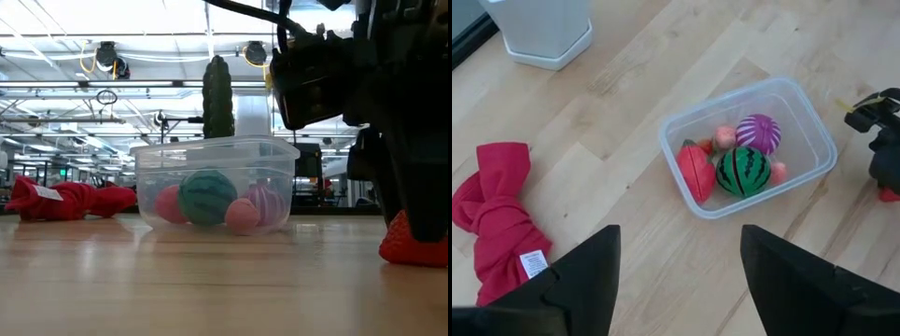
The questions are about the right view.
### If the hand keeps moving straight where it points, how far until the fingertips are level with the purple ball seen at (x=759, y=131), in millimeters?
299 millimeters

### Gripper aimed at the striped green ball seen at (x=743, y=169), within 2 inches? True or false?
False

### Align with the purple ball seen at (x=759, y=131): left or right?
Right

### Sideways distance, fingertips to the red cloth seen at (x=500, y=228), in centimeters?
Left by 17 centimeters

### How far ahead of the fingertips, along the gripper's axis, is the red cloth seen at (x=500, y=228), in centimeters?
21 centimeters

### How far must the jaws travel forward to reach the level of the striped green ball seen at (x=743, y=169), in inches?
10 inches

